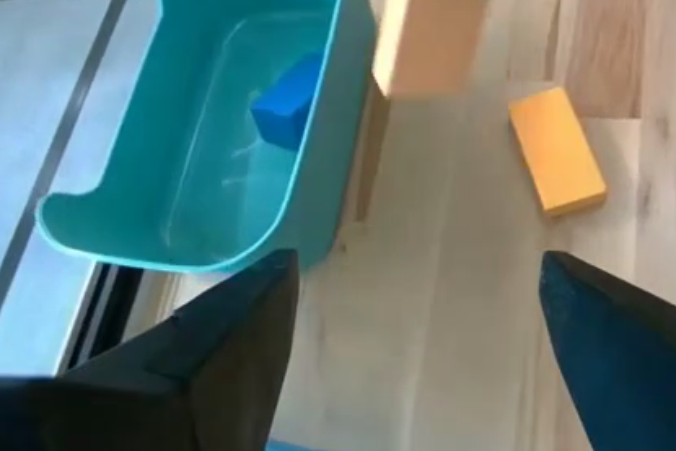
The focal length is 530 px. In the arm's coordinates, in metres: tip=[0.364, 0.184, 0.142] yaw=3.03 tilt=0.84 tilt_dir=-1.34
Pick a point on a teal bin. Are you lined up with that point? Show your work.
Teal bin: at (209, 197)
Spot straight below the gripper: (521, 356)
Gap right in the image ~ -0.176 m
Gap up in the image ~ 0.099 m
Image right, in the arm's axes = (cos(yaw), sin(yaw)) = (cos(3.03), sin(3.03)) = (-0.994, 0.111)
Image up, in the arm's axes = (-sin(yaw), cos(yaw)) = (-0.111, -0.994)
Move = gap right * image right + gap up * image up = -0.176 * (-0.994, 0.111) + 0.099 * (-0.111, -0.994) = (0.164, -0.118) m
Target = tip + move = (0.364, 0.184) + (0.164, -0.118) = (0.528, 0.066) m
Length of the move = sqrt(0.164**2 + (-0.118)**2) = 0.202 m
Lined up (within 0.02 m)? 0.202 >= 0.02, so no
